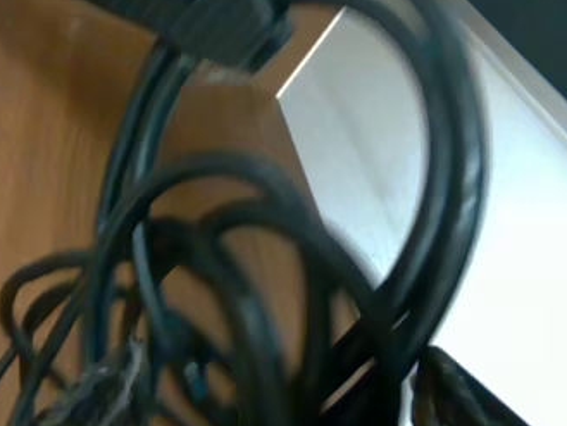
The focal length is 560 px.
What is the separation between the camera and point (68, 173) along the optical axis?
66.1cm

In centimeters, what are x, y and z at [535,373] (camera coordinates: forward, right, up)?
(58.5, 25.9, -16.4)

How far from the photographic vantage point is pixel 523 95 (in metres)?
0.682

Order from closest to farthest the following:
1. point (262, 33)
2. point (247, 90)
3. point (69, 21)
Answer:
point (262, 33), point (69, 21), point (247, 90)

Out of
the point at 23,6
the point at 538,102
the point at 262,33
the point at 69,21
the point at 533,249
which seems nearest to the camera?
the point at 262,33

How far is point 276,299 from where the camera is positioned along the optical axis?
73.2 cm

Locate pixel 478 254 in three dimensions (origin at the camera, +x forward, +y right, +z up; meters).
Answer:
(0.675, 0.233, -0.049)

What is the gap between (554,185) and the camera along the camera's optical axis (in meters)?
0.617

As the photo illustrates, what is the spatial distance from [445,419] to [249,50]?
0.077 metres

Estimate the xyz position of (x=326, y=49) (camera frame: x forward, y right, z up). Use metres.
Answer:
(1.052, 0.082, 0.313)

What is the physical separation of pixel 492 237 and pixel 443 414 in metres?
0.627

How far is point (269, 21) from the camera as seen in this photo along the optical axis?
0.367 feet

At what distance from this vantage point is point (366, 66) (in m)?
0.941

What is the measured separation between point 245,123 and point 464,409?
3.133 feet

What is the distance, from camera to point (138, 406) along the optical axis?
0.088 m

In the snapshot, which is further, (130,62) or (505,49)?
(130,62)

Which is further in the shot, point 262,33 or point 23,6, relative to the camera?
point 23,6

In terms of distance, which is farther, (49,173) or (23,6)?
(23,6)

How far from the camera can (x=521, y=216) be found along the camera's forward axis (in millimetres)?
640

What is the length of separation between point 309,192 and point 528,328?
18.05 inches

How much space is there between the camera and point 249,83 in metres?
1.129

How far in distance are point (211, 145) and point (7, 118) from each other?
314 millimetres
